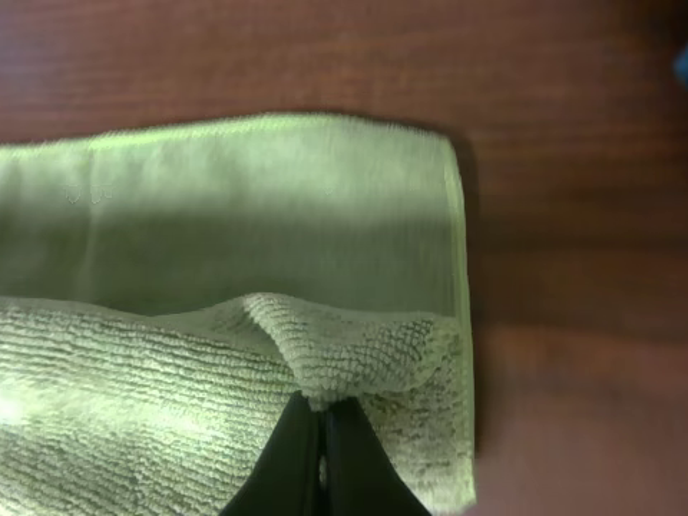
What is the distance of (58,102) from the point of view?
0.205 metres

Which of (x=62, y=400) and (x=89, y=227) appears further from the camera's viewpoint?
(x=89, y=227)

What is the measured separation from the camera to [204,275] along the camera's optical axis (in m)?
0.181

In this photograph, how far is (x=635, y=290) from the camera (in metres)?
0.152

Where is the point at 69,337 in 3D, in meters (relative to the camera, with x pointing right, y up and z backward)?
(-0.078, -0.023, -0.127)

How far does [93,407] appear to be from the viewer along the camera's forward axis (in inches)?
5.08

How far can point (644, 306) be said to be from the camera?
151mm

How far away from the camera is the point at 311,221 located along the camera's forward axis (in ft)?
0.574

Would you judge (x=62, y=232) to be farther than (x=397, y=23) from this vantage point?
Yes

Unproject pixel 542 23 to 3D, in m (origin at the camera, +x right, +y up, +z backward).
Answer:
(0.069, 0.082, -0.166)

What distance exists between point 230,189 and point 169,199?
2.7cm

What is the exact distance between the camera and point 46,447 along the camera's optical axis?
0.452 ft

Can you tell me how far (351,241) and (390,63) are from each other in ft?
0.226

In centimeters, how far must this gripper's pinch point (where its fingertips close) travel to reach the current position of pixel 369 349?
2.0

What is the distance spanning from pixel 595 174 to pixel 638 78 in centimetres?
3.5

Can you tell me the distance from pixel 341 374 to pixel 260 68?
0.468ft

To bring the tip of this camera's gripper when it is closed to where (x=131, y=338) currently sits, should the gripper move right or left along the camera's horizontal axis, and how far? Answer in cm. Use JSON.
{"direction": "left", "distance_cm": 5.2}

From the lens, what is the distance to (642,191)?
0.154 metres

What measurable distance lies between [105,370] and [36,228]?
0.115 meters

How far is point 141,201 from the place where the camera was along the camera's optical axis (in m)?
0.190

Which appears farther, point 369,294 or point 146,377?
point 369,294

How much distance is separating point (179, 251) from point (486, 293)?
118mm

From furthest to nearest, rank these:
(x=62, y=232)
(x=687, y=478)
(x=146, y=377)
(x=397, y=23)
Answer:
(x=62, y=232) > (x=397, y=23) > (x=687, y=478) > (x=146, y=377)

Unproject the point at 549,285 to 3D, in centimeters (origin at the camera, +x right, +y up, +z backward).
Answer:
(6.7, -0.9, -15.7)

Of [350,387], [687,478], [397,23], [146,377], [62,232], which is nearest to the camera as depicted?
[350,387]

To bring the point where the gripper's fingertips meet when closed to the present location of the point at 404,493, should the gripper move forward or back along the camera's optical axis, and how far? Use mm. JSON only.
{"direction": "back", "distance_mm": 37}

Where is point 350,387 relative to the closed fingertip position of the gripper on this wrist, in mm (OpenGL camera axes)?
(8, 9, 4)
